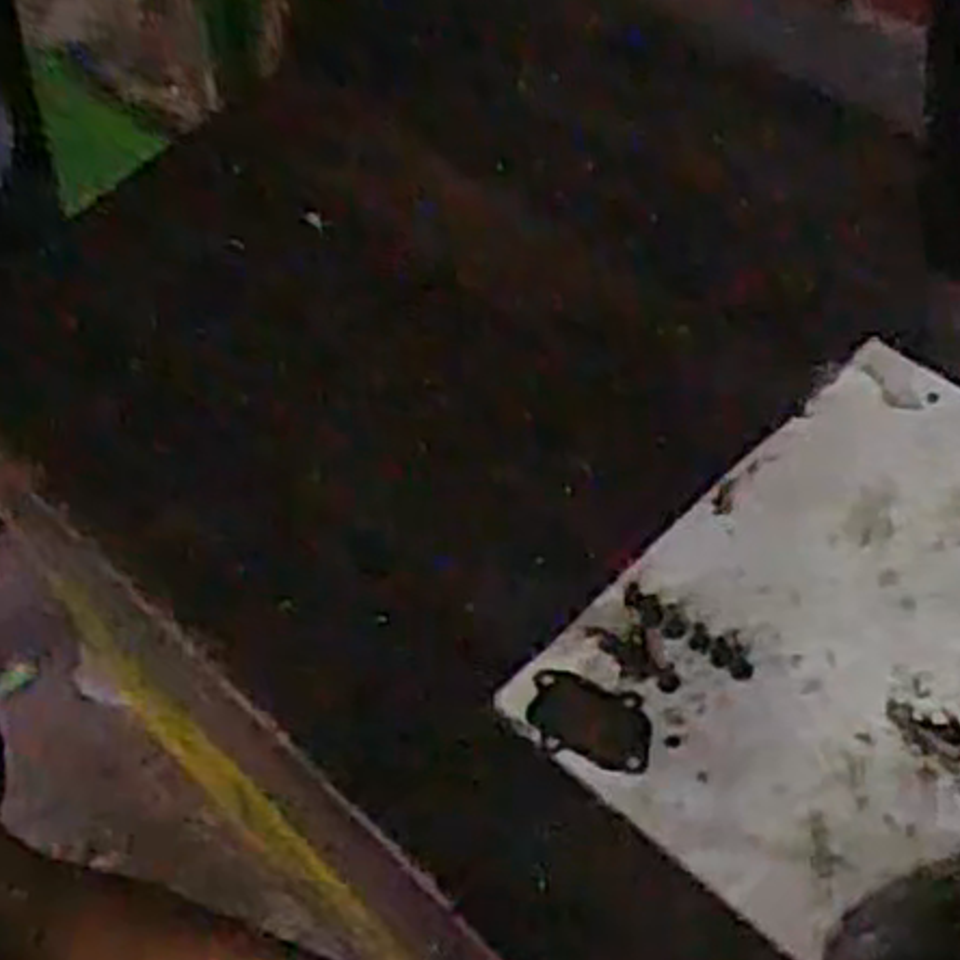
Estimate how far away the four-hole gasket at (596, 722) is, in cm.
84.2
